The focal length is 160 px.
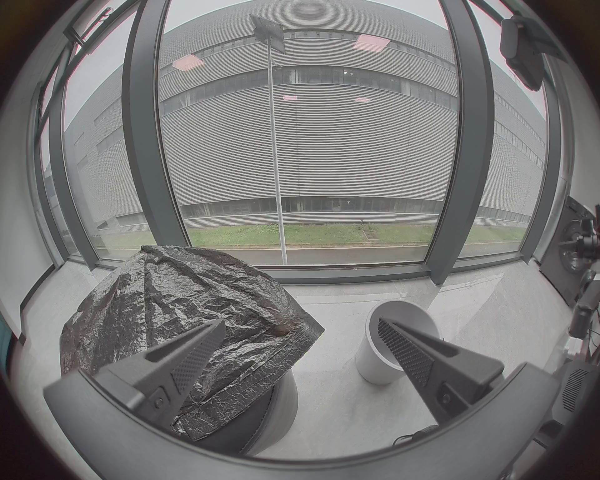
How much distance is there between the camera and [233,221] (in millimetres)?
703

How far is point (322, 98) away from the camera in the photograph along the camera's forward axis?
0.467 metres

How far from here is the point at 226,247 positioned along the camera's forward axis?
773 millimetres

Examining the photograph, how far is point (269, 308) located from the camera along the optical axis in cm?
16.5

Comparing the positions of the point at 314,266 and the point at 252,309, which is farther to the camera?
the point at 314,266

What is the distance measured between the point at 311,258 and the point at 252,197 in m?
0.404

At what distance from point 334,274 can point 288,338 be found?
66.3 centimetres

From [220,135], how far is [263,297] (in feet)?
2.109

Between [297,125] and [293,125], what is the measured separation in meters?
0.013

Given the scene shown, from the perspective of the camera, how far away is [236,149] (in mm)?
551

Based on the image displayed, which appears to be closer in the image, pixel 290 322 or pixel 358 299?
pixel 290 322

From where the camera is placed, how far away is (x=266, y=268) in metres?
0.831

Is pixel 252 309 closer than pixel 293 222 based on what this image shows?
Yes

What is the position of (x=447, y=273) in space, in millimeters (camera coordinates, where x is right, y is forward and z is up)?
(810, 700, -178)

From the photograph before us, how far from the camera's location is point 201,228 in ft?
2.334

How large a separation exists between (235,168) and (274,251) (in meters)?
0.416

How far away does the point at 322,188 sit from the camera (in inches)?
25.36

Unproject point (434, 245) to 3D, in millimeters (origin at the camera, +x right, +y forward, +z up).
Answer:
(761, 762, -24)

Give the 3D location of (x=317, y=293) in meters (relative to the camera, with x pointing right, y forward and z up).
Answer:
(0.078, 0.745, -0.246)

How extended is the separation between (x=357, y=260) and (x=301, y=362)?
550mm

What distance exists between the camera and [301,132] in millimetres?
532
